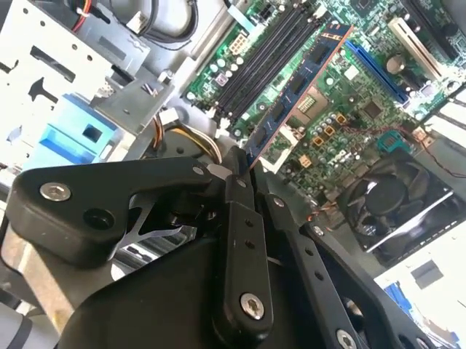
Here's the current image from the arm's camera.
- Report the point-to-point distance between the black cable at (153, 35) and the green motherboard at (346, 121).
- approximately 24.5 centimetres
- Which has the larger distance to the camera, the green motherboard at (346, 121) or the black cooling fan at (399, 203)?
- the green motherboard
